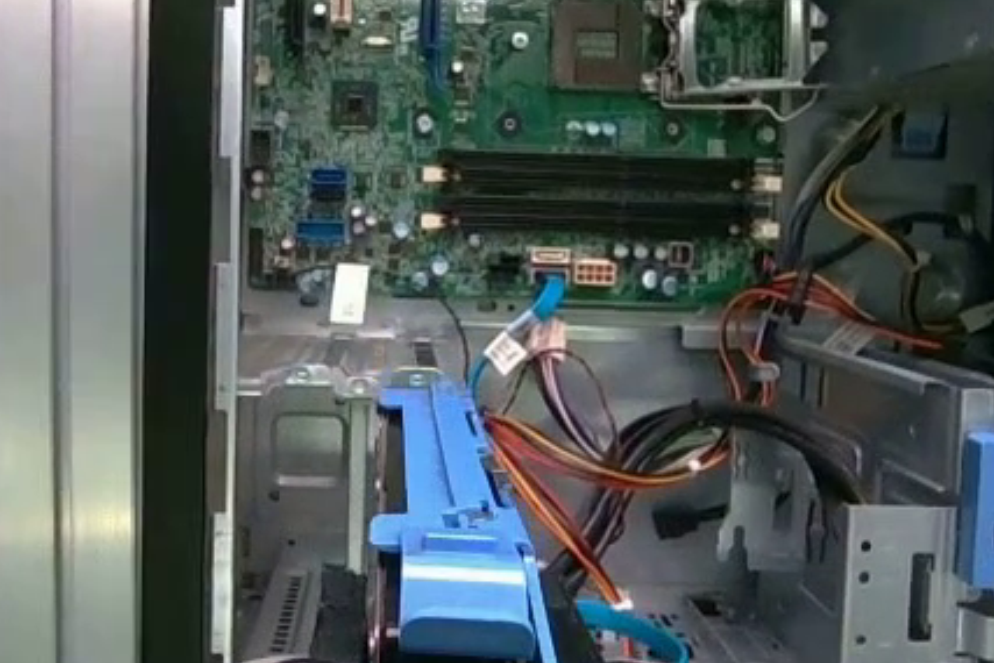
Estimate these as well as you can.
Before I do anything, I need to know how wide the square chip seen at column 594, row 31 is. Roughly is fine. Reply in plain English.
Answer:
roughly 40 mm
Where along the depth axis is the square chip seen at column 594, row 31, counting from the camera? Roughly is fine. Reply in plain English.
Answer:
419 mm from the camera.
